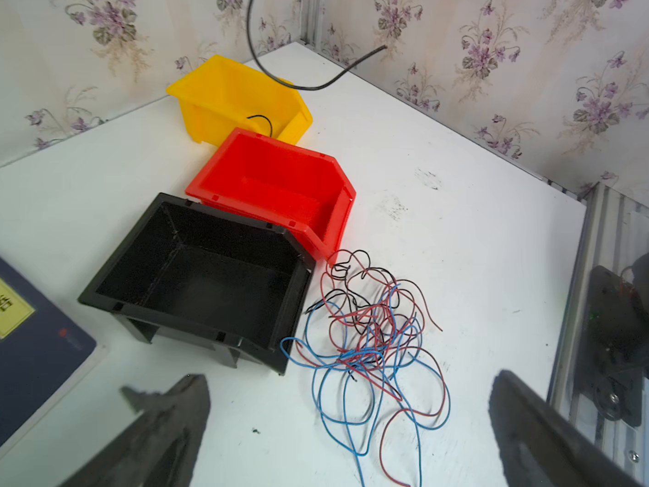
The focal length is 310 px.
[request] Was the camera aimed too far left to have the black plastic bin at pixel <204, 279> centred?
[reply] no
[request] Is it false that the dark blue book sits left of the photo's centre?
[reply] no
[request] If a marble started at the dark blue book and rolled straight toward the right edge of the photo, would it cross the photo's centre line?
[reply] yes
